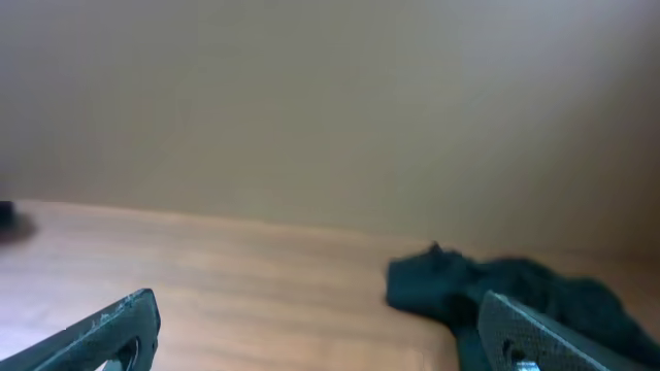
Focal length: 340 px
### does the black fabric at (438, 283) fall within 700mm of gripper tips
Yes.

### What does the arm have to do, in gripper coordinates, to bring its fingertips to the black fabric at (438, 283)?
144mm to the right, 226mm down and 270mm forward.

